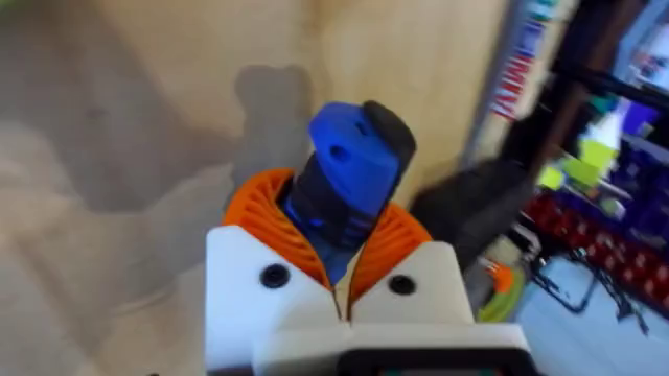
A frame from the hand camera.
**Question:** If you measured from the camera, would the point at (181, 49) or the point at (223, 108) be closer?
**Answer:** The point at (181, 49).

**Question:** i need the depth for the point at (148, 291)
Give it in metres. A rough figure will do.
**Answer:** 0.20 metres.

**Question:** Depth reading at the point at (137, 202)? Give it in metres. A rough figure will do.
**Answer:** 0.17 metres.

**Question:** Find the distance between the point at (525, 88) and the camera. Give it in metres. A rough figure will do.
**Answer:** 0.36 metres.

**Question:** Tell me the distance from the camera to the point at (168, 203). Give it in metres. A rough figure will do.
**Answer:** 0.18 metres.

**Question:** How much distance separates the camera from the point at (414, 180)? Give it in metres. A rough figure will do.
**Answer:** 0.36 metres.

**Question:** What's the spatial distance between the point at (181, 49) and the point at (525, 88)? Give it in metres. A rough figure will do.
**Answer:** 0.32 metres.

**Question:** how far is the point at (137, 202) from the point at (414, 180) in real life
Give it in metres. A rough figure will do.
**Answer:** 0.25 metres.

